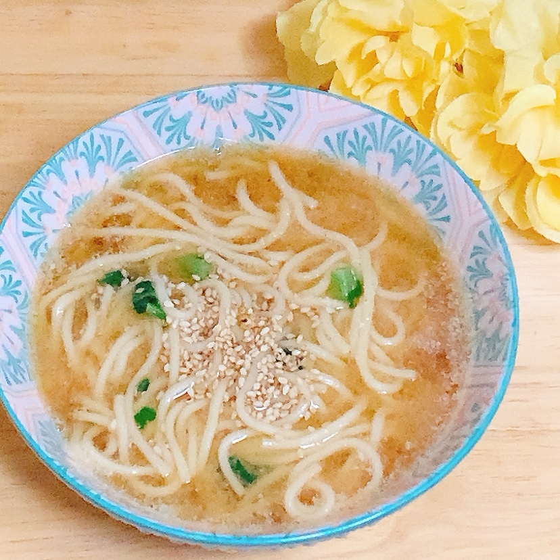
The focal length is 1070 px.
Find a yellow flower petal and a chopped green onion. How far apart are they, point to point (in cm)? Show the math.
Yellow flower petal: at (517, 197), depth ≈ 41.3 cm
Chopped green onion: at (345, 285), depth ≈ 38.6 cm
Difference across the image ≈ 7.6 cm
Depth difference = 41.3 - 38.6 = 2.7 cm
Distance = √(difference across the image² + depth difference²) = √(7.6² + 2.7²) = 8.1 cm
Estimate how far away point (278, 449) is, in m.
0.353
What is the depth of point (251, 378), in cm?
36.5
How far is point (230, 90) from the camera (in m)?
0.405
